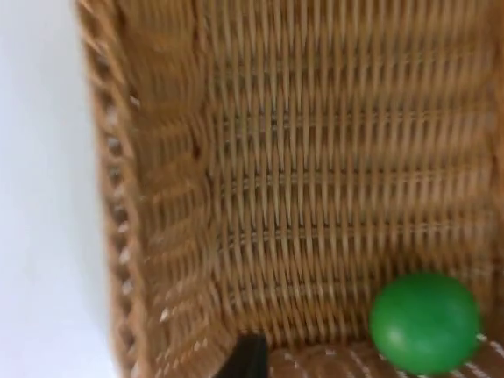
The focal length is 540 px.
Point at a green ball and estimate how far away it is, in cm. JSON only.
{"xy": [424, 323], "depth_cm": 20.5}
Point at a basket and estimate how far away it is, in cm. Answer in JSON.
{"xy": [129, 219], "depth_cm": 19.7}
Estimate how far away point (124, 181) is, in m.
0.194
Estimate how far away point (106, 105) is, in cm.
18.9
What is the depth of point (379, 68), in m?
0.228
